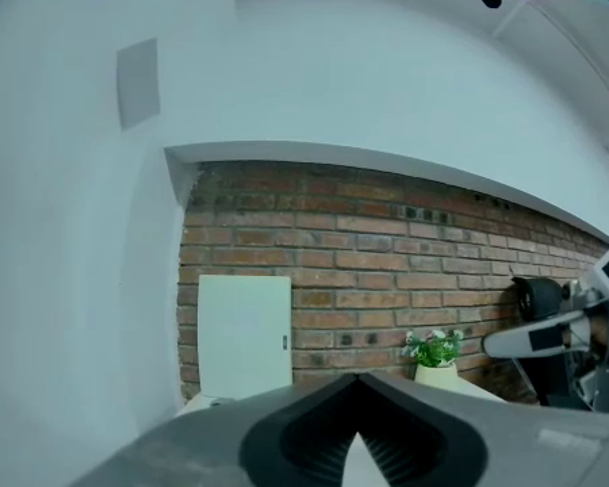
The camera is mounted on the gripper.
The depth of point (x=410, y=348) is 0.482 m.
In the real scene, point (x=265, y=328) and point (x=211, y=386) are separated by 0.224 m, point to point.
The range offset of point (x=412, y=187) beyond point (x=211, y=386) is 0.185 m.
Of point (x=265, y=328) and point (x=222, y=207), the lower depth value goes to point (x=265, y=328).
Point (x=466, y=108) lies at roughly 0.559 m from the camera.
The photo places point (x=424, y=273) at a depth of 0.572 m.
